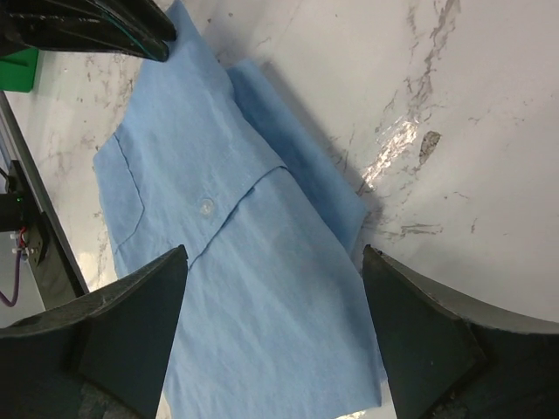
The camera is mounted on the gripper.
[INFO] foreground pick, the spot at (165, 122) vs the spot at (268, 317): spot at (268, 317)
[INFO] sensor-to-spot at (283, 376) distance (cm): 18
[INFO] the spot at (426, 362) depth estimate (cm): 9
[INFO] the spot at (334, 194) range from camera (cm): 18
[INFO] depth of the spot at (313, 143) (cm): 19
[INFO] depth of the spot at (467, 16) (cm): 14
